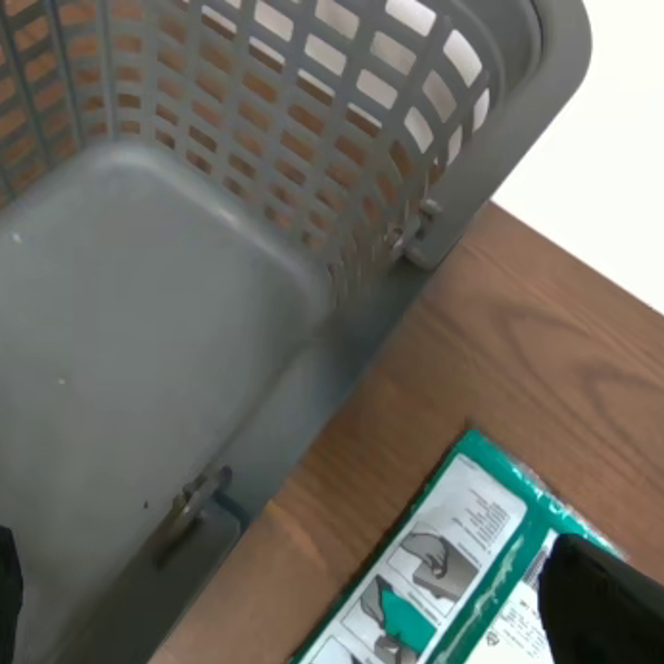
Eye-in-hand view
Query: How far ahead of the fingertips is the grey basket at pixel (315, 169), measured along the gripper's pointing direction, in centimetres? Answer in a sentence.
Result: The remaining forward travel before the fingers are even with the grey basket at pixel (315, 169) is 34.2cm.
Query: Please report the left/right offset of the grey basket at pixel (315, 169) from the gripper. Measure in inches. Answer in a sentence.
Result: The left/right gap between the gripper fingers and the grey basket at pixel (315, 169) measures 0.8in right.
